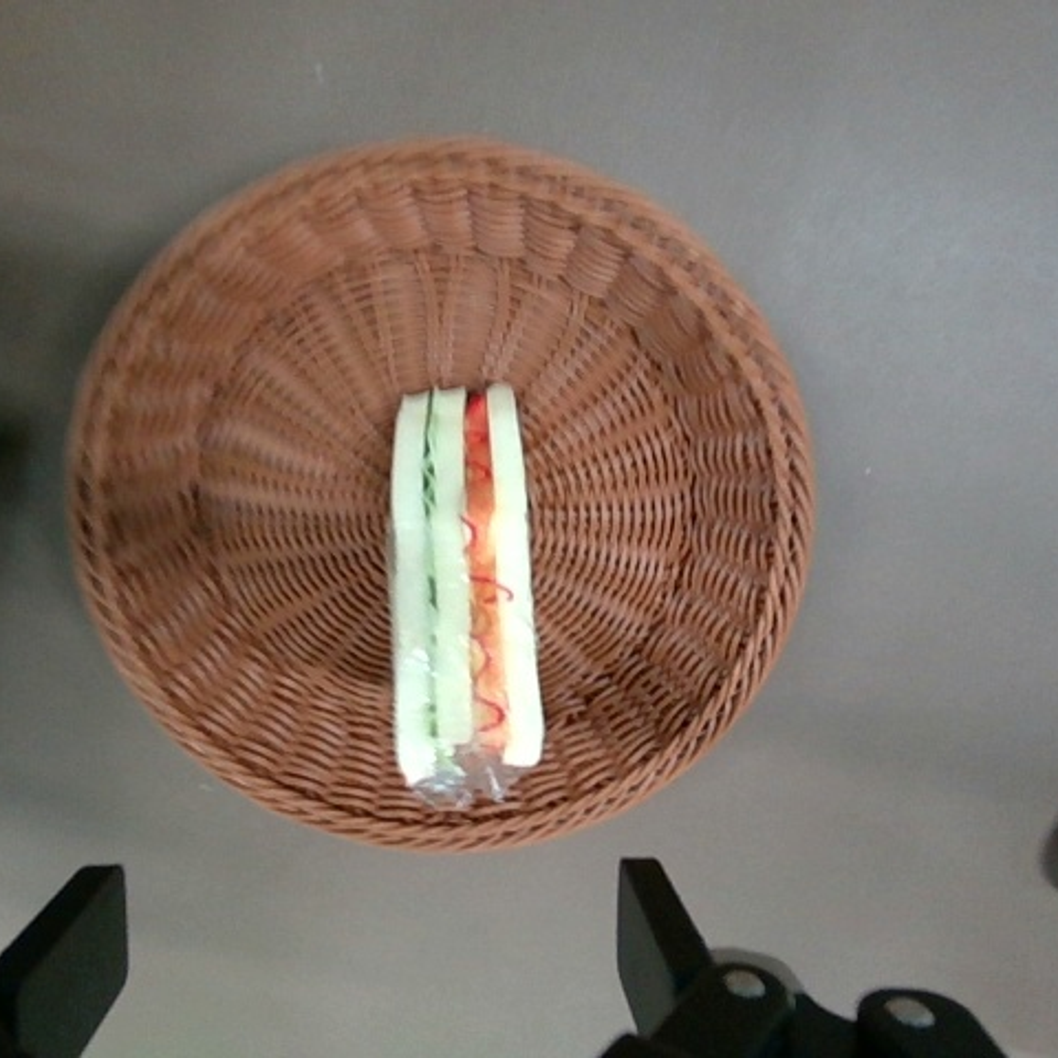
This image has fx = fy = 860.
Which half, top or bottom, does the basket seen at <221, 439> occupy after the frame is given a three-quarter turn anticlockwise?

top

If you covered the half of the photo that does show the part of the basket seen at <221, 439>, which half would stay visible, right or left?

right

